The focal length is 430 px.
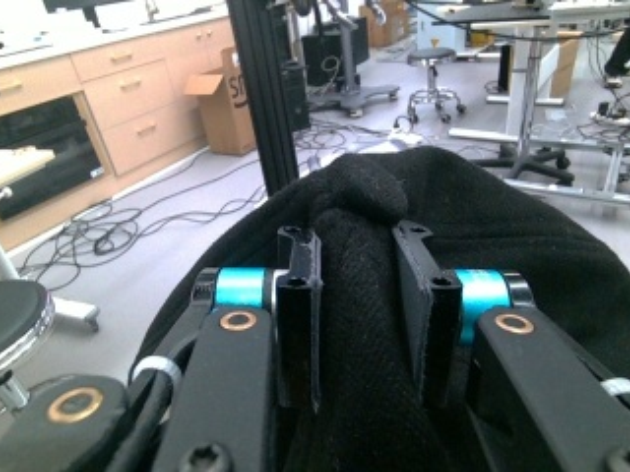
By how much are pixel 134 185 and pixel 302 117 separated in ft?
3.986

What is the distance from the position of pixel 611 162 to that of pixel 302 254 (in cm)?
224.6

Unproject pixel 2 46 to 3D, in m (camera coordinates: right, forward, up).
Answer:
(-1.594, 2.149, 0.971)

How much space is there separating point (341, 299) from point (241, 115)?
2.735 metres

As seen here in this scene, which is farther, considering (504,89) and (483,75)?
(483,75)

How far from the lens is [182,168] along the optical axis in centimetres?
274.2

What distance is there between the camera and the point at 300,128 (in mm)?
3016

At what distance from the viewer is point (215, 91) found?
2.576 m

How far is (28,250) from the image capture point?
2085 mm

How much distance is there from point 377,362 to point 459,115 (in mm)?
3059

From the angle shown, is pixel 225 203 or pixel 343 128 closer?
pixel 225 203

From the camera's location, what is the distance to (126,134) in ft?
8.164

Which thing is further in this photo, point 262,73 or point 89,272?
point 89,272

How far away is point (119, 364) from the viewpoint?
52.85 inches

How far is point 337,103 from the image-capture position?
128.76 inches

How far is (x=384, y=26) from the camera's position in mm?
4176

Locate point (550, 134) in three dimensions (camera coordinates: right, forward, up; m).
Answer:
(1.229, 2.233, 0.531)
